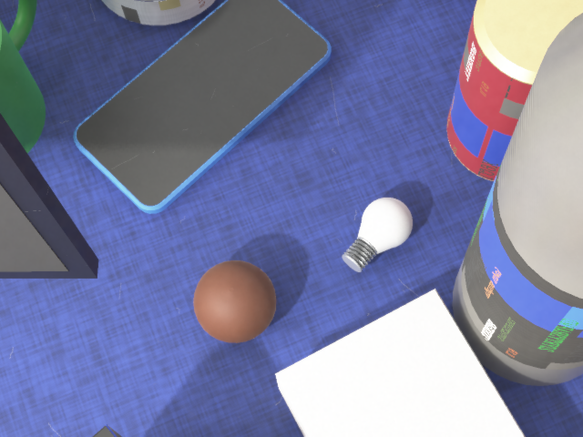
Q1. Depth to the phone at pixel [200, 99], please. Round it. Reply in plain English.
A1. The camera's distance to the phone at pixel [200, 99] comes out to 58 cm.

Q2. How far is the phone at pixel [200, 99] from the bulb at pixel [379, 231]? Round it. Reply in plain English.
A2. distance from the phone at pixel [200, 99] to the bulb at pixel [379, 231] is roughly 13 cm

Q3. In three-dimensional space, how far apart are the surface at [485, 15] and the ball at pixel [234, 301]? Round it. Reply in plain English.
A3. In the real scene, the surface at [485, 15] and the ball at pixel [234, 301] are separated by 18 cm, point to point.

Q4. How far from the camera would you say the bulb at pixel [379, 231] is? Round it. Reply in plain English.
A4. Along the camera's viewing axis, the bulb at pixel [379, 231] is 53 cm out.

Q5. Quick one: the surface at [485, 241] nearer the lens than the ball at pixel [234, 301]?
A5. yes

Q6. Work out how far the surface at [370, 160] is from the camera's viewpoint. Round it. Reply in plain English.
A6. The distance from the camera to the surface at [370, 160] is 57 cm.

